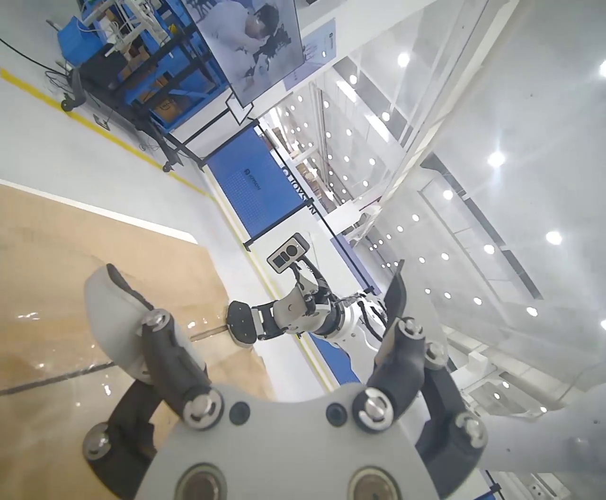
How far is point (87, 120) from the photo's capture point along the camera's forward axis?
1.556 metres

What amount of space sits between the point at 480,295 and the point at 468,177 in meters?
2.942

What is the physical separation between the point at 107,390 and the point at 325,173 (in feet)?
20.256

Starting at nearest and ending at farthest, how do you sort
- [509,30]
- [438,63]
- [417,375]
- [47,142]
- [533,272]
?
[417,375]
[47,142]
[509,30]
[438,63]
[533,272]

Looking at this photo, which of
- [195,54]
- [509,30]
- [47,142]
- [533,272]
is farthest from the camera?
[533,272]

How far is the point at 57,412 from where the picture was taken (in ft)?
0.304

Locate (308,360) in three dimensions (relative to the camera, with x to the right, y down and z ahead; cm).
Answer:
(24.4, 136.0, 289.0)

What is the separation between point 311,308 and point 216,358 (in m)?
0.117

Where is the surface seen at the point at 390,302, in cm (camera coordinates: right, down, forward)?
(4.8, 2.3, 10.6)

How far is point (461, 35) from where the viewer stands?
121.11 inches

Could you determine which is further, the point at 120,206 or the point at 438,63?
the point at 438,63

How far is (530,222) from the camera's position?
144.33 inches

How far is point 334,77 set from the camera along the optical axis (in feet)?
14.798

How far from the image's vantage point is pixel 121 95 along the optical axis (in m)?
1.846

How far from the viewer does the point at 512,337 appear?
4964mm

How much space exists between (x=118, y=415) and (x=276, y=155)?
3.582 metres

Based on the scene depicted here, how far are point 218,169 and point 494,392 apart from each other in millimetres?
7141

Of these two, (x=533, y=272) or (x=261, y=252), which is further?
(x=533, y=272)

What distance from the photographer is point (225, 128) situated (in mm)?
3101

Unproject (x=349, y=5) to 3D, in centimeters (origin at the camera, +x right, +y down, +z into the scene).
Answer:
(70.4, -294.4, 247.3)

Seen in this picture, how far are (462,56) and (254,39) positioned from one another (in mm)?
3556

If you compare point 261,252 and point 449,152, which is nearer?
point 261,252

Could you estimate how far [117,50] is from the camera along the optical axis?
1569 millimetres
